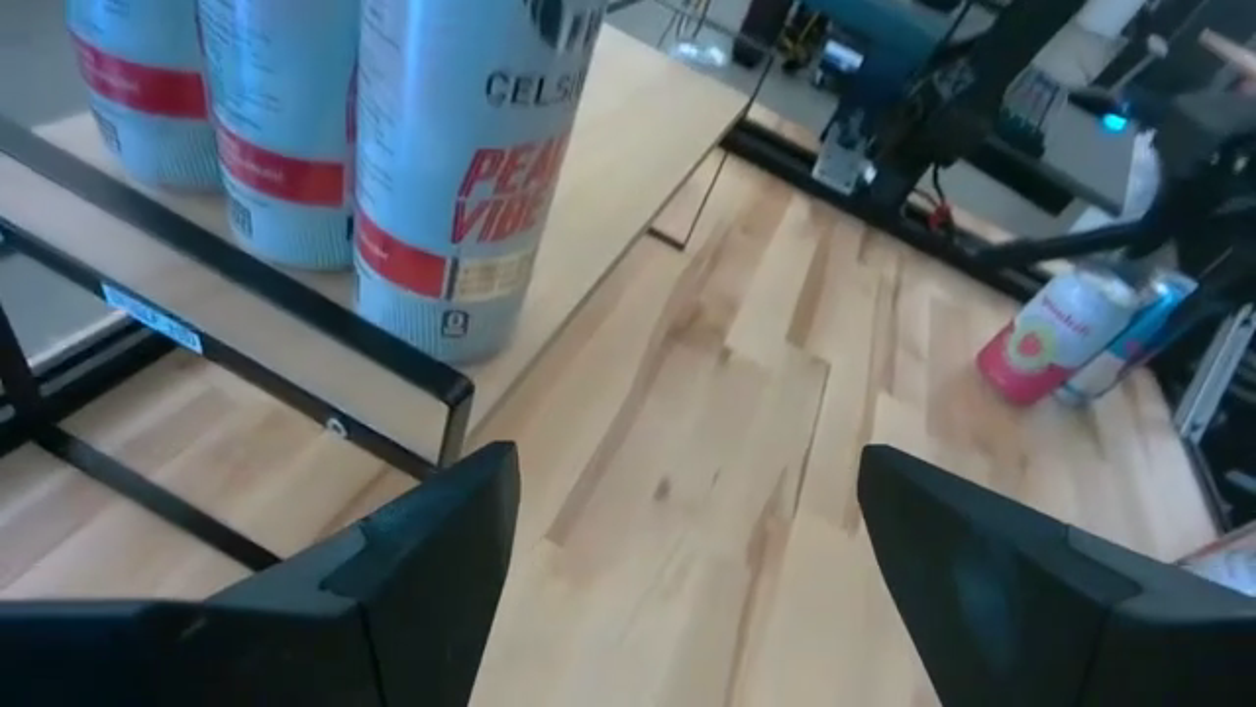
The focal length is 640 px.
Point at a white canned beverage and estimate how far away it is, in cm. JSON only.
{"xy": [473, 75], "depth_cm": 14.2}
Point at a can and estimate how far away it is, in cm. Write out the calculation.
Location: (1080, 313)
Edge pixels: (1029, 303), (1086, 360)
Span in the image = sqrt((1086 - 1029)**2 + (360 - 303)**2) = 81 px
True span ~ 6.4 cm
Distance from the camera = focal length * true span / span in the image = 640 * 6.4 / 81 = 50.6 cm
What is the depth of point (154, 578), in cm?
27.4
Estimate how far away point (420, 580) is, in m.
0.07
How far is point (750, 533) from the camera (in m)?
0.39
